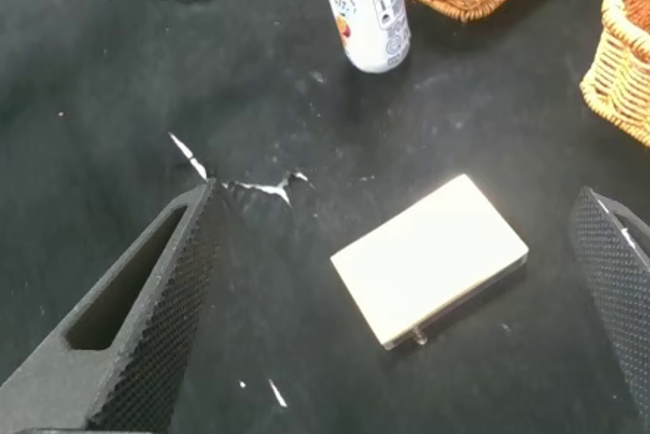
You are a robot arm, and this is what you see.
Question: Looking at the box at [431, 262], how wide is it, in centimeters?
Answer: 6.4 centimeters

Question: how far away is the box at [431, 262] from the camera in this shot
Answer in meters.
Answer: 0.273 meters

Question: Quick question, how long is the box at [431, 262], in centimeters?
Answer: 9.7 centimeters

